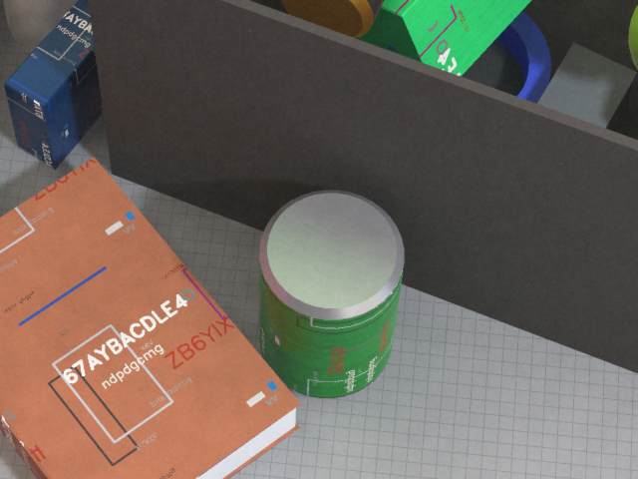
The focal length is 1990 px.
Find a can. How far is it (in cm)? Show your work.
Location: (329, 292)
Edge pixels: (259, 294), (399, 294)
Size in the image = 399 - 259 = 140 px
Actual size ~ 7.2 cm
Depth = focal length * actual size / size in the image = 1990 * 7.2 / 140 = 102.3 cm
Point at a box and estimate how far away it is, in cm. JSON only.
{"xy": [57, 90], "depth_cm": 109.7}
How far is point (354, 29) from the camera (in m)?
1.03
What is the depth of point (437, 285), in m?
1.11
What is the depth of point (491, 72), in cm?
118.9
